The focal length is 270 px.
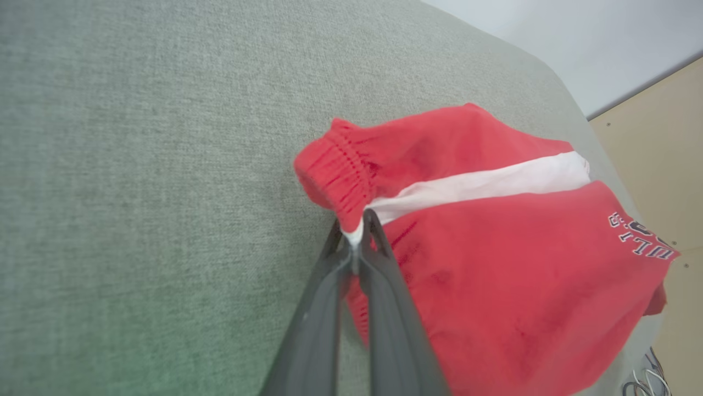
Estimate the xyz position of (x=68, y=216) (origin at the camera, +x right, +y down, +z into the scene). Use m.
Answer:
(-0.095, 0.002, 0.084)

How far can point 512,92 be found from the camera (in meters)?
0.320

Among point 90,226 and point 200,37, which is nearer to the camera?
point 90,226

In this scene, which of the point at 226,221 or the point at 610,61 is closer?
the point at 226,221

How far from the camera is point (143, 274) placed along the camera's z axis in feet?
0.291

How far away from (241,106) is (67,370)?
0.118 meters

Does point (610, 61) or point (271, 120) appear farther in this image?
point (610, 61)

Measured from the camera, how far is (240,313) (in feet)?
0.327

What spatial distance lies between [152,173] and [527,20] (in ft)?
2.558

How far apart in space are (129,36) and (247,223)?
0.105 m

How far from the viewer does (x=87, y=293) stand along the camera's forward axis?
0.080 m

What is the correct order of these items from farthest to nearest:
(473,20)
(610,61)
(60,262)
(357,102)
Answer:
(610,61) → (473,20) → (357,102) → (60,262)

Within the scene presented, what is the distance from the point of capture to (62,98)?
0.094 m

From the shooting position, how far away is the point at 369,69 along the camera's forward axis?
195mm

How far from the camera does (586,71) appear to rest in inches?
30.03

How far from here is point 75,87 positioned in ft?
0.320

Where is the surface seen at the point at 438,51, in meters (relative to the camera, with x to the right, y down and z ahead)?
(0.088, -0.162, 0.268)

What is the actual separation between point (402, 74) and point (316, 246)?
0.166 metres

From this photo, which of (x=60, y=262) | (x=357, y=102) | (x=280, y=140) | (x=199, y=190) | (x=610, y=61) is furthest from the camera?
(x=610, y=61)

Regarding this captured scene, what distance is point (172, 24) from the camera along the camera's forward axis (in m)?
0.129

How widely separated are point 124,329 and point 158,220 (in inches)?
1.47

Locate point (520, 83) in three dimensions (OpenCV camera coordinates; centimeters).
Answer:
(23.0, -17.4, 35.5)

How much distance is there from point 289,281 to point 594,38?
98.0 cm
